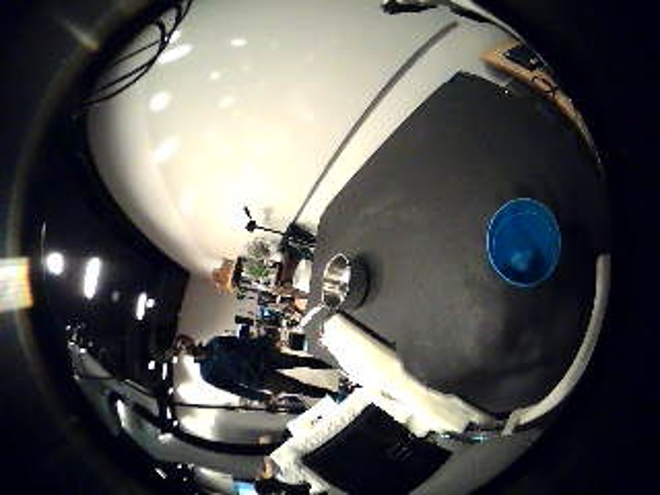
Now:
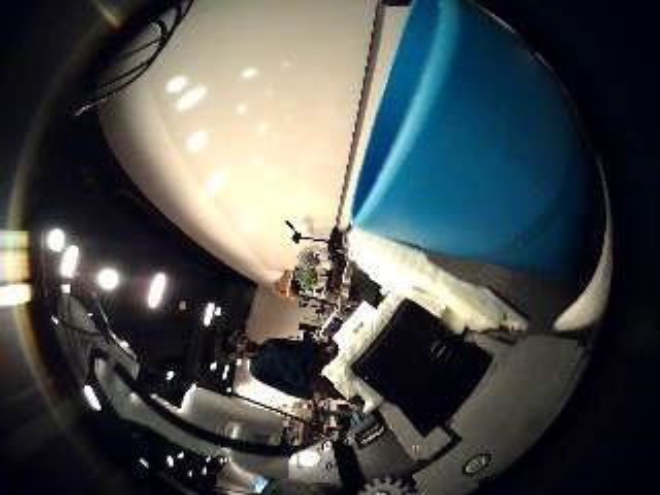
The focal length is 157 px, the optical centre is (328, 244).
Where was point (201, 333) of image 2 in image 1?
[134, 327]
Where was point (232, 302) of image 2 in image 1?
[163, 292]
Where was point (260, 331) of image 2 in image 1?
[194, 324]
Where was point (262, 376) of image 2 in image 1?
[211, 379]
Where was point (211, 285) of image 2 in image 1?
[144, 273]
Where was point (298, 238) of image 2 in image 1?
[252, 227]
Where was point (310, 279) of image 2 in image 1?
[260, 272]
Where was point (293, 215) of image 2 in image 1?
[248, 200]
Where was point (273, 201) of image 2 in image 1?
[233, 183]
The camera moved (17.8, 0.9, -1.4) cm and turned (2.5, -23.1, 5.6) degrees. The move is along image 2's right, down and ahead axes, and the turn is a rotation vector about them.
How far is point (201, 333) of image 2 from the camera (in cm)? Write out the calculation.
Same point in image 1: (134, 327)
Lens distortion: too large to triangulate
Depth by eye ~ 301.1 cm
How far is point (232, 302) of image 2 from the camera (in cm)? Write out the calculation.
Same point in image 1: (163, 292)
Lens distortion: too large to triangulate
Depth by eye ~ 452.4 cm
